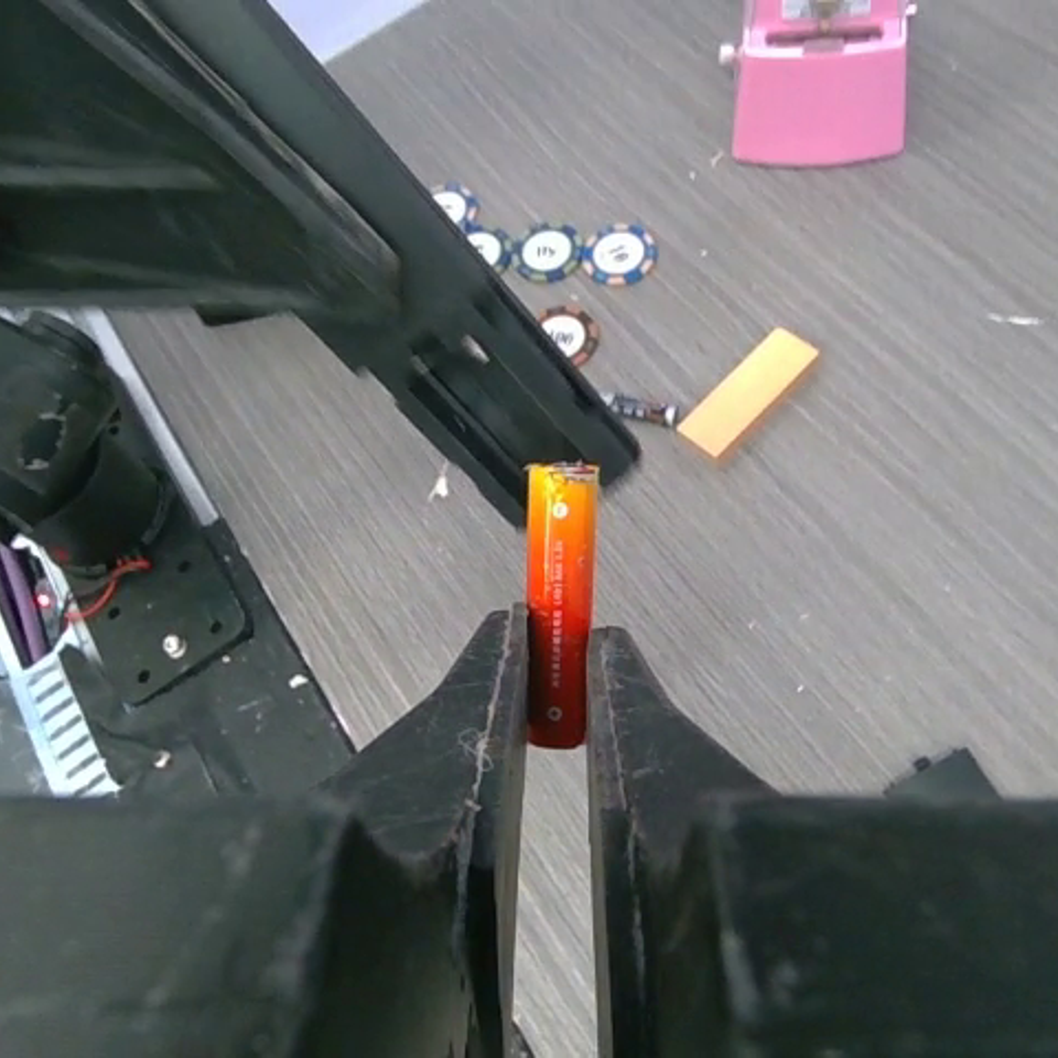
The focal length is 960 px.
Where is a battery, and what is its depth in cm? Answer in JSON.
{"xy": [560, 483], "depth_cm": 13.9}
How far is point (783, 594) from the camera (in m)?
0.424
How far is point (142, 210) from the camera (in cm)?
17.3
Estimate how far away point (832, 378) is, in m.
0.466
